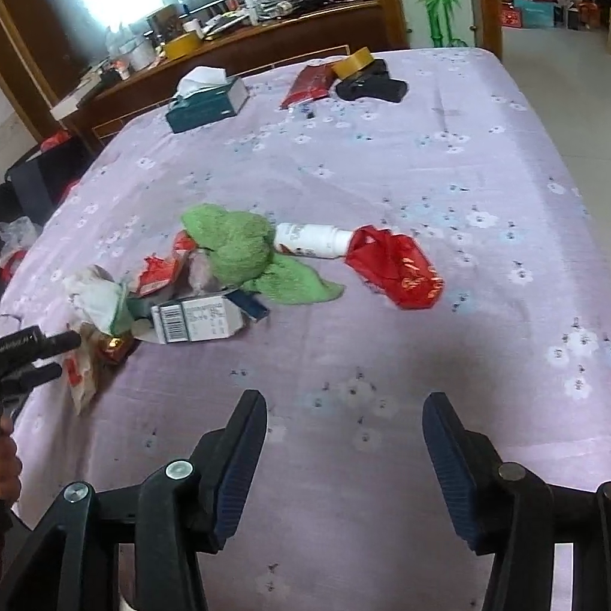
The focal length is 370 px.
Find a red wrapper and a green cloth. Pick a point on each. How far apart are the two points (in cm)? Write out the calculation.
Red wrapper: at (391, 263), depth ≈ 28.7 cm
Green cloth: at (238, 239), depth ≈ 30.3 cm
Offset in the image plane ≈ 13.0 cm
Depth offset = 30.3 - 28.7 = 1.6 cm
Distance = √(offset in the image plane² + depth offset²) = √(13.0² + 1.6²) = 13.1 cm
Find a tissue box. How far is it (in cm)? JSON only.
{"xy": [215, 103], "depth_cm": 56.4}
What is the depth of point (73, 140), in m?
1.042
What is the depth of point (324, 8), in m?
0.702
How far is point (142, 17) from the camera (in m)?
0.802
